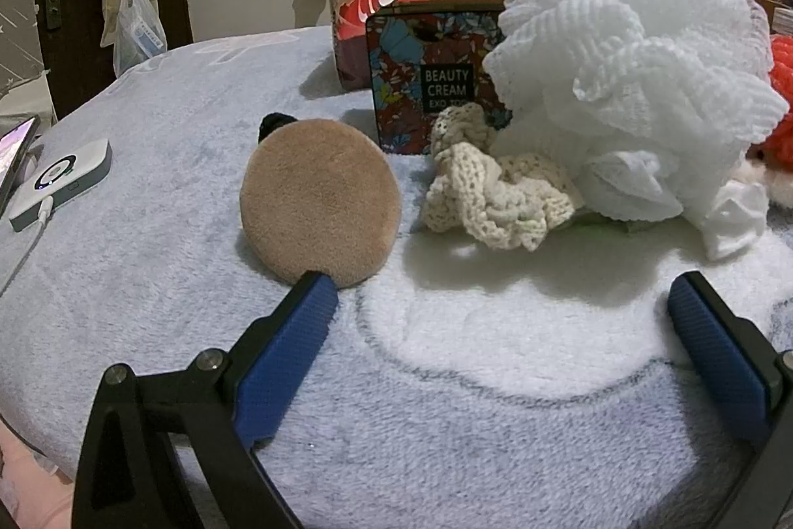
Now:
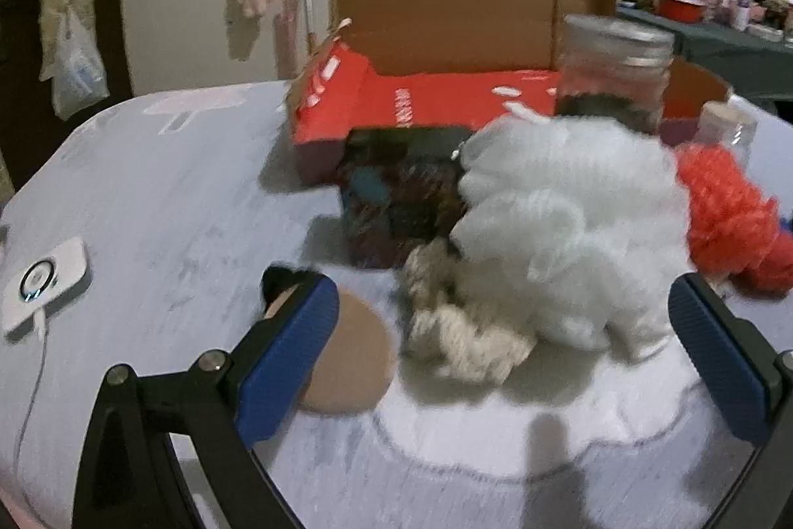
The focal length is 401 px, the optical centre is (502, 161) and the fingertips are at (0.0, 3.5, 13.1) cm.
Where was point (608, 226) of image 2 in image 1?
[673, 36]
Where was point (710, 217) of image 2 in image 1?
out of view
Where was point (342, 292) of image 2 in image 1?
[344, 131]
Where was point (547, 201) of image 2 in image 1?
[594, 0]
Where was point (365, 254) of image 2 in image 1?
[393, 132]
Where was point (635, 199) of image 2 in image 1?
[704, 10]
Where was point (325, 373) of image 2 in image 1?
[301, 224]
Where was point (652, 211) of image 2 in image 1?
[727, 30]
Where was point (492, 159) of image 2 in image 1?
out of view
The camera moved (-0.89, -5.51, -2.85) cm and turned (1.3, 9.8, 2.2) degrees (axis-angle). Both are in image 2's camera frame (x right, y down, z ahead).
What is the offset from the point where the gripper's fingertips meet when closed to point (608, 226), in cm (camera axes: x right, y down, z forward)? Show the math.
Match in image 1: (673, 36)
Lens distortion: noticeable, but triangulation still works here
With the camera's turn undone = (673, 36) rotated by (-1.3, -9.8, -2.2) degrees = (592, 48)
Parallax in y = 48 - 226 = -178 px
Pixels from centre = 48 - 161 = -113 px
Depth = (focal length · move down - pixels from centre · move ahead) / parallax = (401 · (-5.51) - (-113) · (-2.85)) / (-178) = (-2209.51 - 322.05) / (-178) = -2531.56 / (-178) = 14.2 cm
Right of the camera ≈ 3.9 cm
Down from the camera ≈ 2.4 cm
From the fingertips = (right, down, depth) - fingertips = (3.9, 2.4, 14.2) - (0.0, 3.5, 13.1) = (3.9, -1.1, 1.1) cm
Is that point where the fingertips would close? maybe
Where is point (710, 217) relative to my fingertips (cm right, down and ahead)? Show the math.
Match in image 1: out of view, so can't triangulate
Depth ≈ 17.4 cm
Right of the camera ≈ 10.1 cm
Down from the camera ≈ 2.7 cm
From the fingertips = (right, down, depth) - fingertips = (10.1, 2.7, 17.4) - (0.0, 3.5, 13.1) = (10.1, -0.8, 4.3) cm
Is that point where the fingertips would close? no
